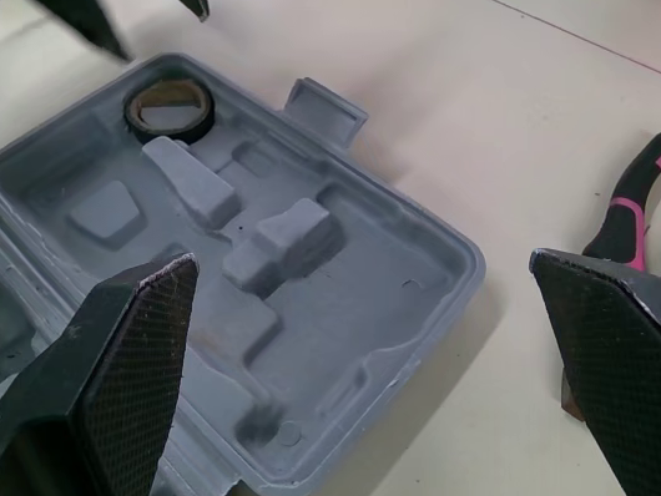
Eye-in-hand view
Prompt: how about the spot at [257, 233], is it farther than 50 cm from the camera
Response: Nope

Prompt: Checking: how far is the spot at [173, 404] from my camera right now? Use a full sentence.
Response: From the viewpoint of this photo, the spot at [173, 404] is 9 cm away.

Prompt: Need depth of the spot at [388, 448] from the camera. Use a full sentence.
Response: From the lens, the spot at [388, 448] is about 17 cm away.

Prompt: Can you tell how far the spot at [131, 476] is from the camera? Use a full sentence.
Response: The estimated depth of the spot at [131, 476] from the camera is 7 cm.

